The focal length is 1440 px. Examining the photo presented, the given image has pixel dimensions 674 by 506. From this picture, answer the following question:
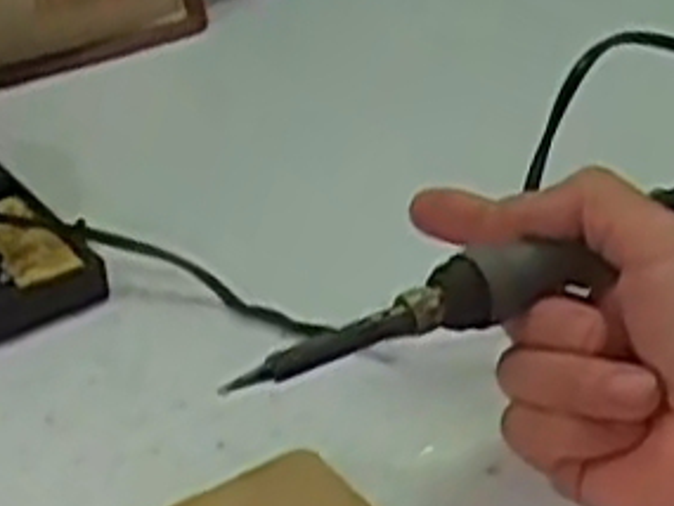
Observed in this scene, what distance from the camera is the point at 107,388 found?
0.45 m

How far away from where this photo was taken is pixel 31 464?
0.43 metres

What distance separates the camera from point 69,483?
420 mm

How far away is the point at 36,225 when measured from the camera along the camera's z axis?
1.642 feet

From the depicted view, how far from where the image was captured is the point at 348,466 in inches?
16.73

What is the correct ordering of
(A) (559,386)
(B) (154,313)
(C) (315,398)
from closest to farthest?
1. (A) (559,386)
2. (C) (315,398)
3. (B) (154,313)

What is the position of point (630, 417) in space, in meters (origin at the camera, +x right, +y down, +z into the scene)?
(0.077, 0.043, 0.375)

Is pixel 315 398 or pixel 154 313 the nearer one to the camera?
pixel 315 398

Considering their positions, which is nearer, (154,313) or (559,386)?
(559,386)

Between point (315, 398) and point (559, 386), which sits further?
point (315, 398)

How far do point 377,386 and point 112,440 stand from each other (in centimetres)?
8.2

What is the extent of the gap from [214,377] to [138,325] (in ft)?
0.15

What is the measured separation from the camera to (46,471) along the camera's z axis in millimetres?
424

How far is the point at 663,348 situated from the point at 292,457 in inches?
4.36

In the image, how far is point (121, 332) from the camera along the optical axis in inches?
18.59

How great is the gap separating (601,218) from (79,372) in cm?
17.2

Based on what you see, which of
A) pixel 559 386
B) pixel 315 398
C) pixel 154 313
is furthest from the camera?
pixel 154 313

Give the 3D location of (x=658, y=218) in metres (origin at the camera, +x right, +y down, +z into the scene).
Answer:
(0.085, -0.009, 0.381)

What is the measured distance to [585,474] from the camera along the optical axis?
1.288ft

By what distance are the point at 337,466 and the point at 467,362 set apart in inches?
2.30

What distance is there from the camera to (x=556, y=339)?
1.275ft

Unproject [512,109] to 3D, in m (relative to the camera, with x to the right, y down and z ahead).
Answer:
(0.096, -0.078, 0.793)

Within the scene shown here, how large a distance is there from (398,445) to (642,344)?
3.66 inches
